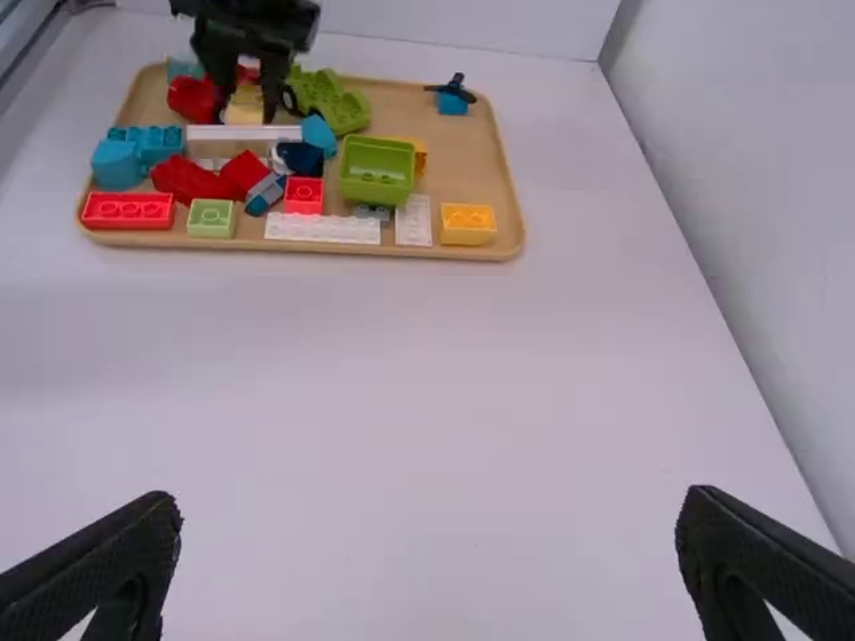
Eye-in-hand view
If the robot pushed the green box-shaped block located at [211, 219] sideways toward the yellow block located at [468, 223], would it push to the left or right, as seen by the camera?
right
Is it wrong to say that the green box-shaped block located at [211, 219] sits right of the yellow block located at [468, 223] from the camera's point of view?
yes
